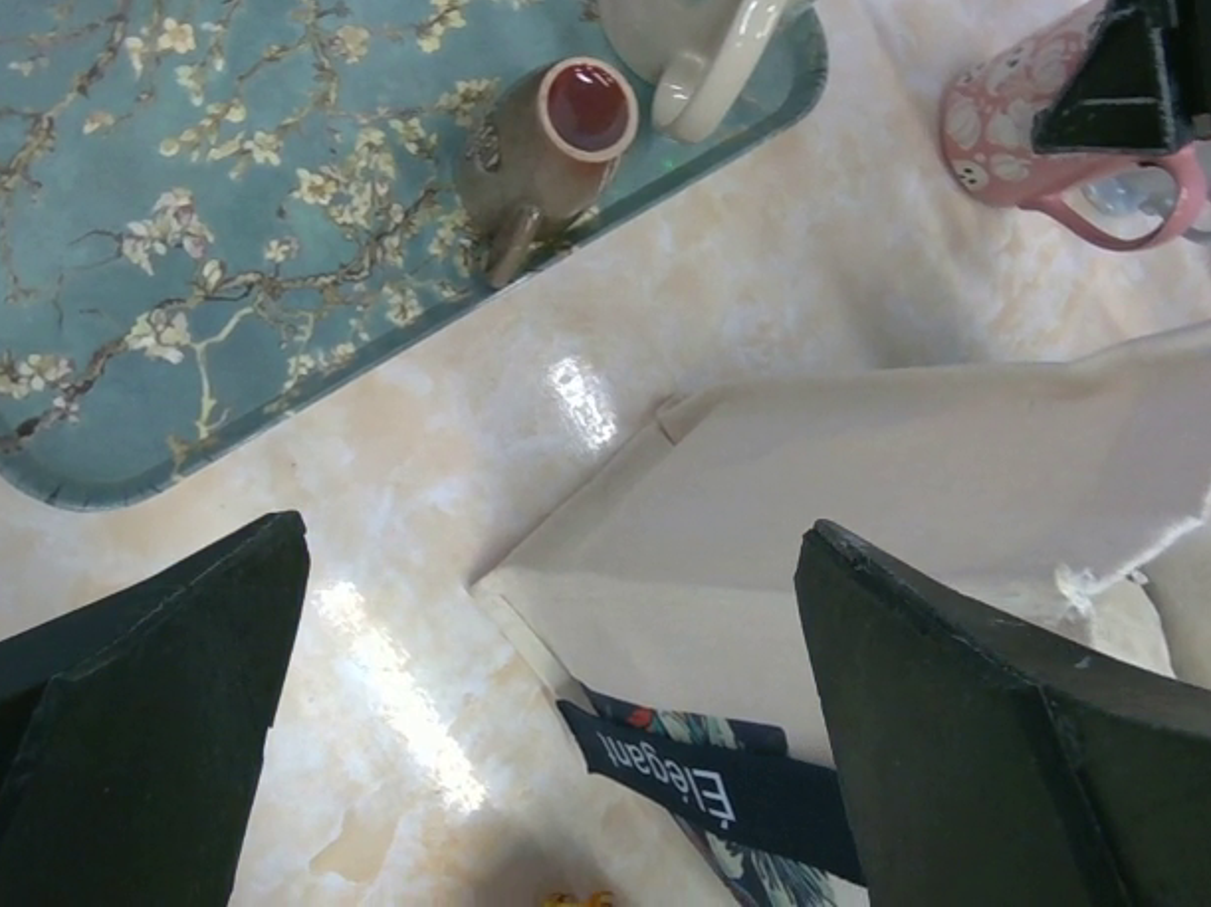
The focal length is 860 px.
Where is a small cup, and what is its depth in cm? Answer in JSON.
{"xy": [555, 133], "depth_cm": 32.7}
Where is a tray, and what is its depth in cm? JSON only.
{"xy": [117, 149], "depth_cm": 35.7}
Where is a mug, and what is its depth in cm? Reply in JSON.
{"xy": [688, 6], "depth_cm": 37.7}
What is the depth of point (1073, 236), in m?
0.53
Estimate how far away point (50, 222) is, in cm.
34.9
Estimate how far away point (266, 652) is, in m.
0.13
